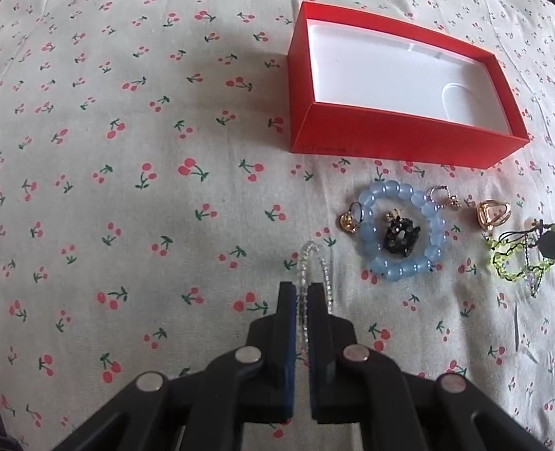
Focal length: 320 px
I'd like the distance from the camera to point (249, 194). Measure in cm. 18.7
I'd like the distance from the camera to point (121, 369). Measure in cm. 15.0
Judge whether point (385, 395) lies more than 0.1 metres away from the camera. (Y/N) N
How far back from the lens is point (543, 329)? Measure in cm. 17.9
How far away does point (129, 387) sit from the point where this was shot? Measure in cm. 6.6
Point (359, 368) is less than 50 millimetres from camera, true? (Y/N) N
